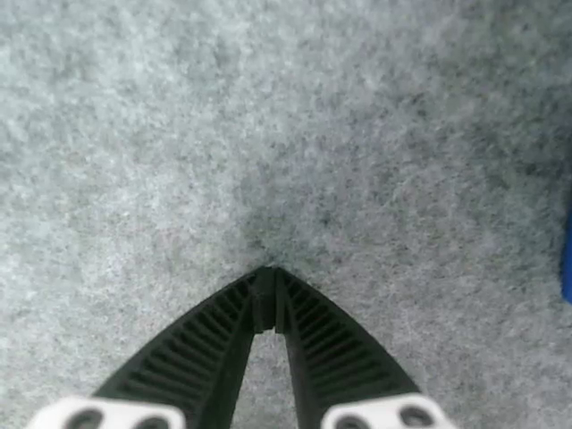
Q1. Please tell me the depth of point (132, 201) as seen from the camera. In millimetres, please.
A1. about 110 mm

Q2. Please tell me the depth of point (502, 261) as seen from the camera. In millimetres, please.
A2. about 118 mm

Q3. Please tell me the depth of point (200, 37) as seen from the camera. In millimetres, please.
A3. about 97 mm

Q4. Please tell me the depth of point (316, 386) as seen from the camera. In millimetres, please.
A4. about 82 mm

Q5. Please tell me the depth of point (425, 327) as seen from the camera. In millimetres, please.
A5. about 124 mm

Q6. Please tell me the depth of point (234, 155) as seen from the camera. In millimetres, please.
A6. about 106 mm

